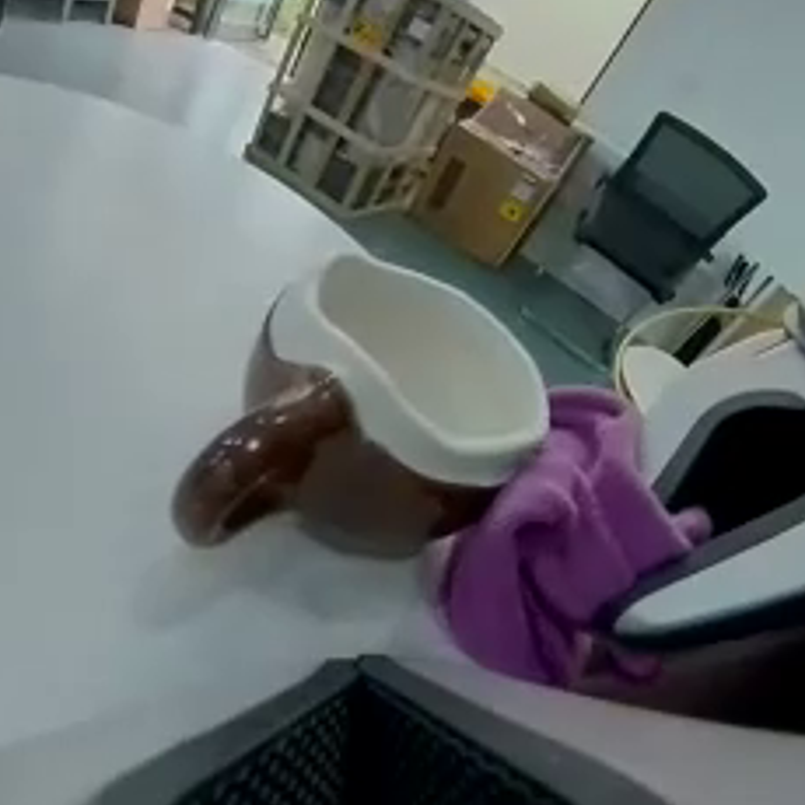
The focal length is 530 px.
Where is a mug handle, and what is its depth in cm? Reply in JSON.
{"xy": [250, 470], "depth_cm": 12.2}
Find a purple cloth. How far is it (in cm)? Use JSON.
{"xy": [579, 526], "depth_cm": 14.3}
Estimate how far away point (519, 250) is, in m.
2.76
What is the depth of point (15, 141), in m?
0.27
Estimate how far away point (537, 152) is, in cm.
245.7
